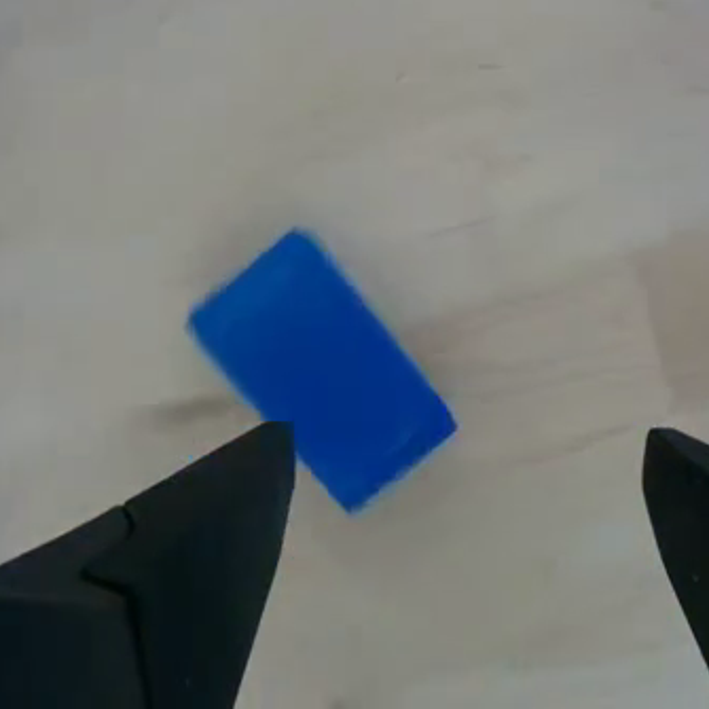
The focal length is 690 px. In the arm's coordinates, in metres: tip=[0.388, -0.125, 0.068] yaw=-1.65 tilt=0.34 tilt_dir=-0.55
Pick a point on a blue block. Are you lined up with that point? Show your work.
Blue block: at (322, 367)
Spot straight below the gripper: (406, 403)
Offset right in the picture ≈ -0.020 m
Offset up in the picture ≈ 0.008 m
Picture right, in the arm's axes = (cos(yaw), sin(yaw)) = (cos(-1.65), sin(-1.65)) = (-0.079, -0.997)
Picture up, in the arm's axes = (-sin(yaw), cos(yaw)) = (0.997, -0.079)
Move = offset right × picture right + offset up × picture up = -0.020 × (-0.079, -0.997) + 0.008 × (0.997, -0.079) = (0.010, 0.019) m
New position = tip + move = (0.388, -0.125) + (0.010, 0.019) = (0.398, -0.106) m
Distance to move = √(0.010² + 0.019²) = 0.021 m
Lined up (within 0.02 m)? 0.021 ≥ 0.02, so no
